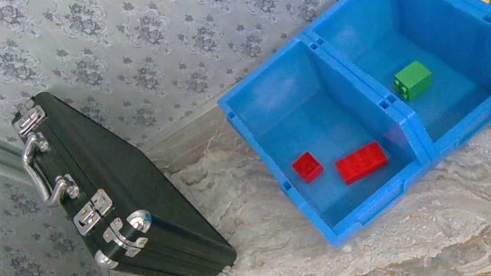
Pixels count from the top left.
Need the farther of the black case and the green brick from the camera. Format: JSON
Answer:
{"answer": "green brick"}
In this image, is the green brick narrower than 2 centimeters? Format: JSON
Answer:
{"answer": false}
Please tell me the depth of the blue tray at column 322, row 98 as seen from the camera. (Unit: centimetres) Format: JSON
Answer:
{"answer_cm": 56.0}
